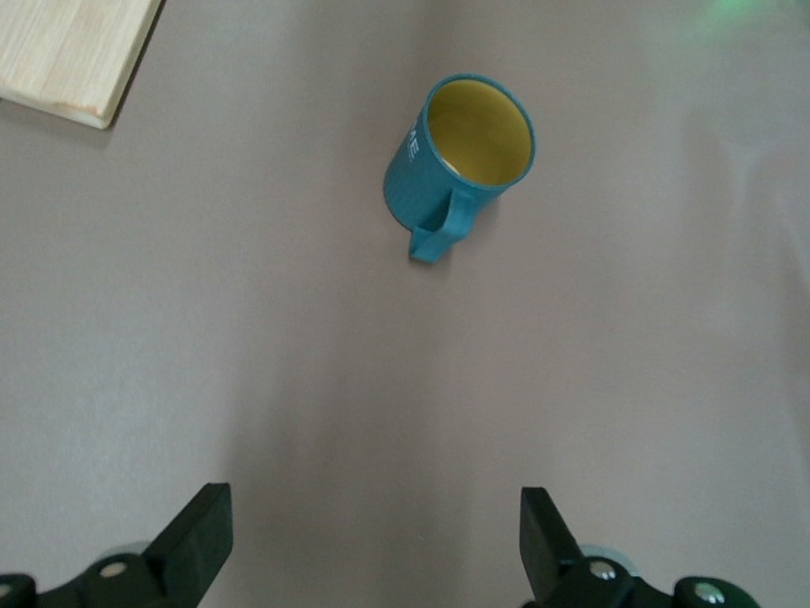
how far and which way, in camera directions (left/right, up/down, forward/back), is the cup at pixel (468,146) from the cutting board at pixel (68,51)? Answer in centimeters. Count left and down and forward as positive. [-25.8, 4.9, 3.6]
Fingers open to 16cm. Is the cup too wide for them? Reply YES or NO. NO
